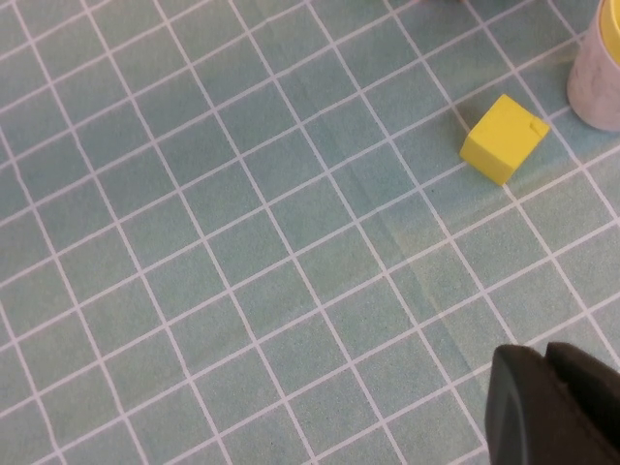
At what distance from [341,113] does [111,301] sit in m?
0.202

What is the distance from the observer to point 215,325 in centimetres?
38.7

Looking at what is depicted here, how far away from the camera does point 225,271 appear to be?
394mm

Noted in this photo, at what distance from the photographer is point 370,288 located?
1.254 ft

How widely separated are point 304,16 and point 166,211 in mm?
171

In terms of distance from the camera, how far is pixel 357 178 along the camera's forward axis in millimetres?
398

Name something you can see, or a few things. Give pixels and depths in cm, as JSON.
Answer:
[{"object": "loose yellow block", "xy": [504, 138], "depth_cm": 35.7}]

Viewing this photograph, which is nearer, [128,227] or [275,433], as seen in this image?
[275,433]

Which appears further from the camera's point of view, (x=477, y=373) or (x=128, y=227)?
(x=128, y=227)

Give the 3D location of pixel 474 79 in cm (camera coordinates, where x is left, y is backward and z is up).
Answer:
(-11.0, -40.4, 10.9)

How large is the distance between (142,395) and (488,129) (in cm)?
27.5

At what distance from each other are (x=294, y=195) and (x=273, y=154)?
33 mm

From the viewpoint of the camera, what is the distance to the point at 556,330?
367mm

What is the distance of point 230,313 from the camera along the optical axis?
1.273 ft

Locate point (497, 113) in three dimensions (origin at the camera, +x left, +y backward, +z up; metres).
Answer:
(-0.113, -0.361, 0.076)

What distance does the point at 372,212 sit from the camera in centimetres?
39.2

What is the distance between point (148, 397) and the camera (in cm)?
38.2
